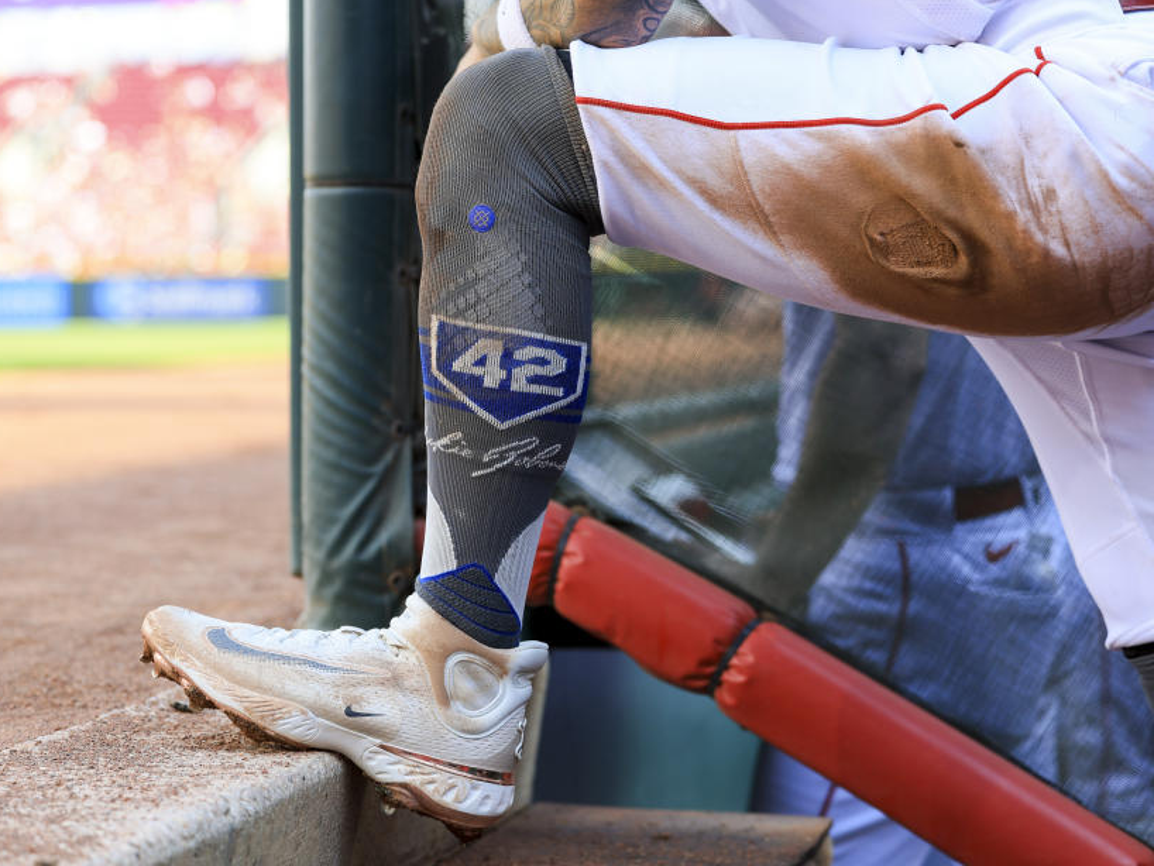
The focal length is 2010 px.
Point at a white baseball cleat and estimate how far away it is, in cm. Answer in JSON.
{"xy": [368, 700], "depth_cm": 154.9}
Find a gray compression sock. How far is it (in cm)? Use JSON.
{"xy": [501, 327], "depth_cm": 150.5}
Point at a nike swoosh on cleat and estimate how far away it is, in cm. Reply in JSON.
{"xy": [272, 656], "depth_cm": 156.2}
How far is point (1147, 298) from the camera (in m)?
1.496
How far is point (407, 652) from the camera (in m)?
1.547
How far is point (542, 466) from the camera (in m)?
1.529
